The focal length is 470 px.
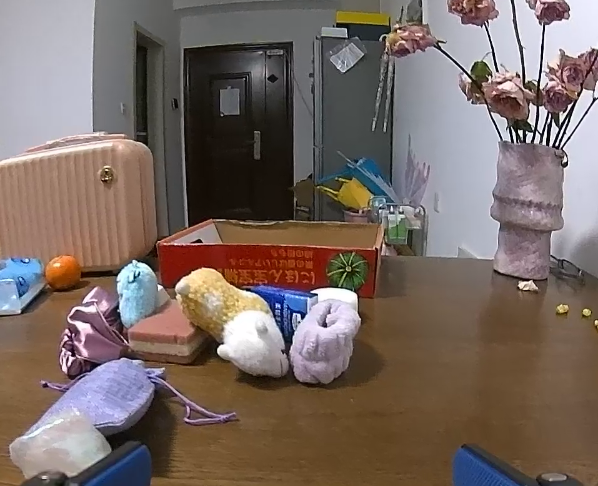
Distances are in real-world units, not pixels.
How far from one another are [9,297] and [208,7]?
4810mm

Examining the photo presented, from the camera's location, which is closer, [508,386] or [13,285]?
[508,386]

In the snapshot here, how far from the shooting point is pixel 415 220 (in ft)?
7.607

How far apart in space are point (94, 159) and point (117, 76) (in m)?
2.894

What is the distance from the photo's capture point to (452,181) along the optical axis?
1.940m

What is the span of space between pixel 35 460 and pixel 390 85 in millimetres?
3363

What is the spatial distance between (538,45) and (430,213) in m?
1.264

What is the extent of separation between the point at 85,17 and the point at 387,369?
3195mm

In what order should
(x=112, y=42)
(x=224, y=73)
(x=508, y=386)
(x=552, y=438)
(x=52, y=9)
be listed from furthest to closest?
1. (x=224, y=73)
2. (x=112, y=42)
3. (x=52, y=9)
4. (x=508, y=386)
5. (x=552, y=438)

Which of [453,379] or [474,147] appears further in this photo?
[474,147]

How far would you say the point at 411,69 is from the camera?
103.27 inches

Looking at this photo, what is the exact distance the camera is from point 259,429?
0.338 meters

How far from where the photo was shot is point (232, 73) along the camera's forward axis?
4.928m

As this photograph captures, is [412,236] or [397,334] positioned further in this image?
[412,236]

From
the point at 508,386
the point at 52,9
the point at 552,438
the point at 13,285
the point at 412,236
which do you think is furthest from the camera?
the point at 52,9

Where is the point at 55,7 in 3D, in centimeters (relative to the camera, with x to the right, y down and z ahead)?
(-165.4, -174.0, 263.2)

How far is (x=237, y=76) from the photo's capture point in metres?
4.941

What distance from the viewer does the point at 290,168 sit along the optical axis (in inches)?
203.27

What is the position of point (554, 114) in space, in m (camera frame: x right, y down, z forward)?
(0.416, -0.232, 0.672)

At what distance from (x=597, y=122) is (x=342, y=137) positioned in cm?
257.1

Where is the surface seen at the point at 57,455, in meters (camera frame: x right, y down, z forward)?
(-0.142, 0.115, 0.222)

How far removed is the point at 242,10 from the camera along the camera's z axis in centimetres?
471.7

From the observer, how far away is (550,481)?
7.7 centimetres
